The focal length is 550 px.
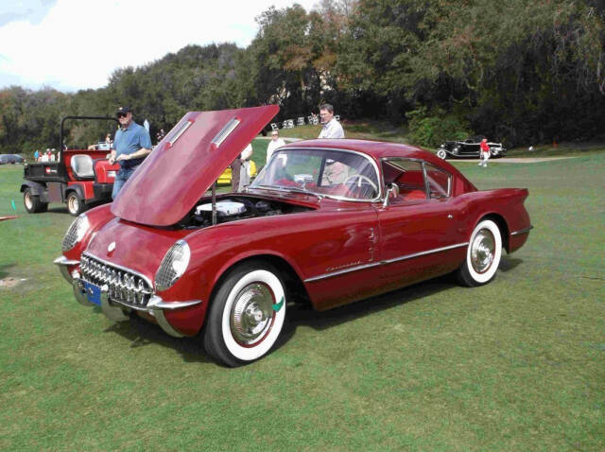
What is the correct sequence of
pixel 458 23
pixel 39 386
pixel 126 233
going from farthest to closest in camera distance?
1. pixel 458 23
2. pixel 126 233
3. pixel 39 386

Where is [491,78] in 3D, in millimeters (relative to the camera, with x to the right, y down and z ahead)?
(12786, -9966, 37031)

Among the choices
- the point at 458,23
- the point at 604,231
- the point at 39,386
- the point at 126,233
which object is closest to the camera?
the point at 39,386

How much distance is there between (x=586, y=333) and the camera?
4.06 meters

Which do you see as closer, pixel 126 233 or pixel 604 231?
pixel 126 233

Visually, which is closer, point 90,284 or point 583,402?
point 583,402

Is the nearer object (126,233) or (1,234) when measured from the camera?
(126,233)

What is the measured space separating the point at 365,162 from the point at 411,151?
2.16 ft

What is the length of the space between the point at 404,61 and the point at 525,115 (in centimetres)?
1124

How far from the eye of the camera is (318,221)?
4.02 m

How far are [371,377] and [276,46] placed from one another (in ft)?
198

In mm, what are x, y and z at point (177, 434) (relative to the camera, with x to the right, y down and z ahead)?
(-649, 1080, 2830)

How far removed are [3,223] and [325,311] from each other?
854 cm

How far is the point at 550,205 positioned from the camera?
10.8 m

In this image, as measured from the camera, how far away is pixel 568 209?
10.2m

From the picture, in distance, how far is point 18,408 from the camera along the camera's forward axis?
3135 millimetres

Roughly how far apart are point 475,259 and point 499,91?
120 feet

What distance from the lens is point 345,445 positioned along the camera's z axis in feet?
8.85

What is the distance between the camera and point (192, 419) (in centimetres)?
297

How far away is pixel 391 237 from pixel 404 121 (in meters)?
51.5

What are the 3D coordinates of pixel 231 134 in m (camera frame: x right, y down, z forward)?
(-0.54, -0.69, 4.13)

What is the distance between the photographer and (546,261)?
625cm

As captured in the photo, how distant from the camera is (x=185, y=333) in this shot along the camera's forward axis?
11.5 ft
